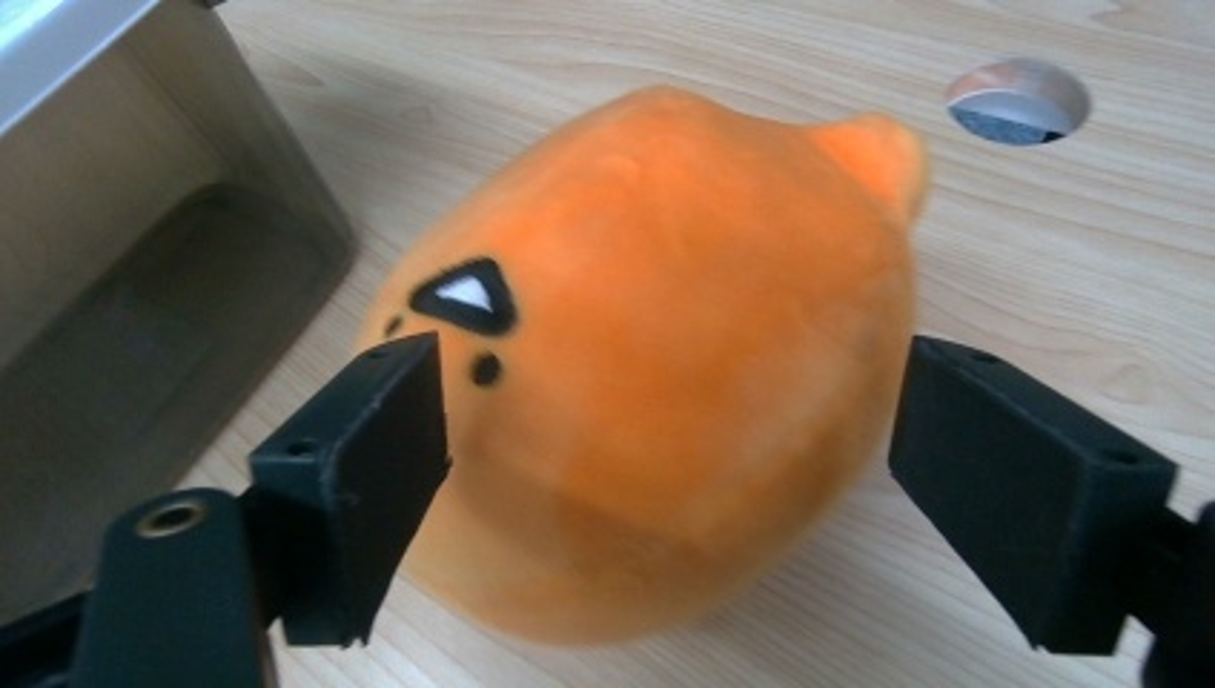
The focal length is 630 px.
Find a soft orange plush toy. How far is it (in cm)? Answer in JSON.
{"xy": [660, 290], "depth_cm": 11.1}
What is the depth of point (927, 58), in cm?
26.4
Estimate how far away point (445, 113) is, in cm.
30.5
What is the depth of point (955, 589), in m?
0.165
